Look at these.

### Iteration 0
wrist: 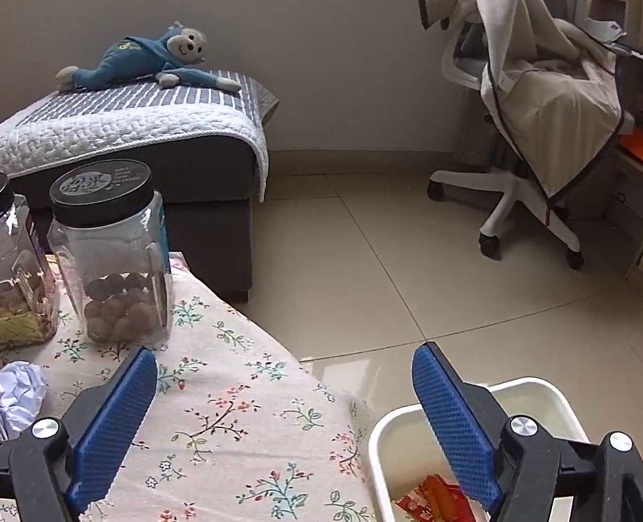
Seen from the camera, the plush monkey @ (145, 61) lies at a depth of 27.3 inches.
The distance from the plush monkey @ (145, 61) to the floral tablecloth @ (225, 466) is 31.9 inches.
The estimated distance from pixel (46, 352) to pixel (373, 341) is 22.1 inches.
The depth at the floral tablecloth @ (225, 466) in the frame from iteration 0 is 9.8 inches.

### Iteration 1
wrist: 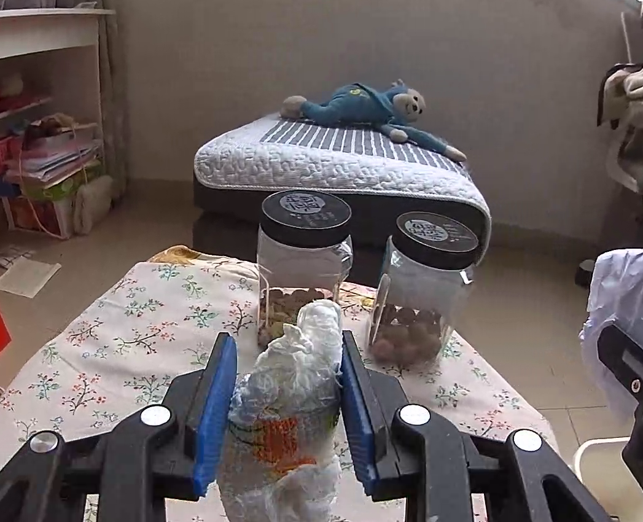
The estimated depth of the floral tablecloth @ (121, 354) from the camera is 14.9 inches.
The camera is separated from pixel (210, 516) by 9.8 inches.
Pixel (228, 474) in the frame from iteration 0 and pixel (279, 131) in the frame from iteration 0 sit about 42.3 inches from each other.
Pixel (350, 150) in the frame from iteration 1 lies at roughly 28.0 inches from the camera.

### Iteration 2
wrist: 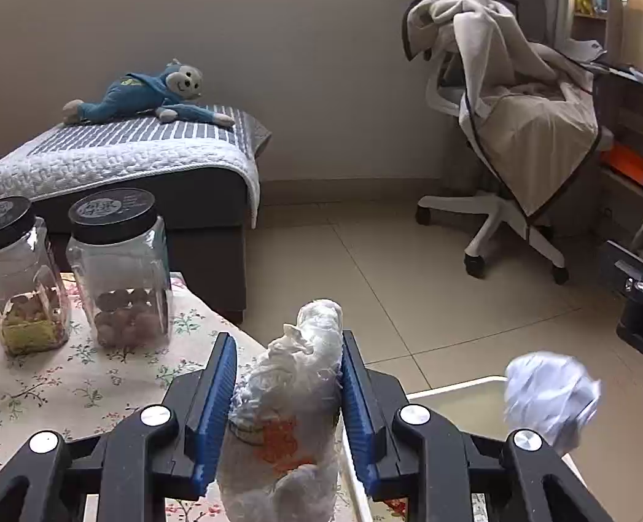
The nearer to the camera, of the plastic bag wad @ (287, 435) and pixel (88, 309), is the plastic bag wad @ (287, 435).

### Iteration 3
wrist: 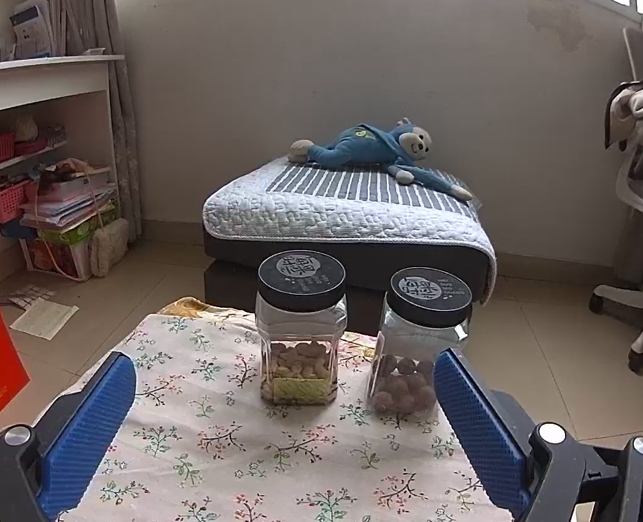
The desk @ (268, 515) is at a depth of 11.7 inches.
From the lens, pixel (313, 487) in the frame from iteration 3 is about 13.1 inches away.
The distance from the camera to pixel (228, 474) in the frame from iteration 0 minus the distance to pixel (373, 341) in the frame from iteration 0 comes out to -18.5 inches.
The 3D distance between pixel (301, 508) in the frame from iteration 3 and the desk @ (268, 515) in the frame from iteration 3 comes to 1.3 inches.
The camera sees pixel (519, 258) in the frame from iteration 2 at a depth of 44.9 inches.
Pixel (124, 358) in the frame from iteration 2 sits 14.1 inches from the camera.
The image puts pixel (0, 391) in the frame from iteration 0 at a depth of 7.7 inches.
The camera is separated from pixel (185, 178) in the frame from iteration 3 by 50.4 inches.
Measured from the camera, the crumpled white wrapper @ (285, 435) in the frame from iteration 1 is 3.6 inches away.
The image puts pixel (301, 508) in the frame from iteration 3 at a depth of 12.1 inches.
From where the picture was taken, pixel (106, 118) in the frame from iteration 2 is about 29.7 inches away.
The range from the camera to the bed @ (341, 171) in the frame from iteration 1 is 25.5 inches.
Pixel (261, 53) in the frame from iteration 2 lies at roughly 40.6 inches from the camera.
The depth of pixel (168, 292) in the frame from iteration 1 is 18.9 inches.
